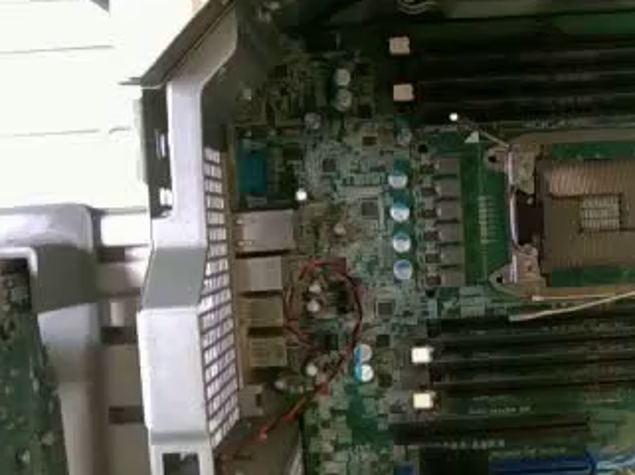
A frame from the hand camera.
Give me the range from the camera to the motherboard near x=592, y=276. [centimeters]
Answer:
34.4 cm.
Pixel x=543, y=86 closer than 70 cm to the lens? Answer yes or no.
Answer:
Yes.
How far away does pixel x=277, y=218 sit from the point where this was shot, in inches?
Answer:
13.0 in.
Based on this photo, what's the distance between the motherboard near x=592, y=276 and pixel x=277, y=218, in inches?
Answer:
5.7 in.
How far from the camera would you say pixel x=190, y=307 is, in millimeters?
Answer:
211 mm.
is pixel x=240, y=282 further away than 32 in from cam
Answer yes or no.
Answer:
No.
